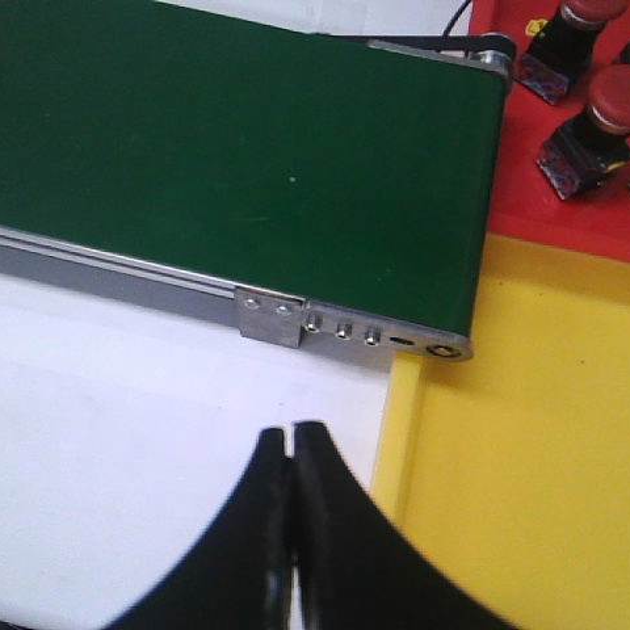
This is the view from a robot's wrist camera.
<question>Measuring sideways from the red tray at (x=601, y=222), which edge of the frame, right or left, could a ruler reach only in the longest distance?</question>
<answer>Left</answer>
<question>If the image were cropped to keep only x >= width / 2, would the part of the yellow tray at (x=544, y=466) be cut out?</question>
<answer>No</answer>
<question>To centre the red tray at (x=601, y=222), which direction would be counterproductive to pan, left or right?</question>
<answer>Left</answer>
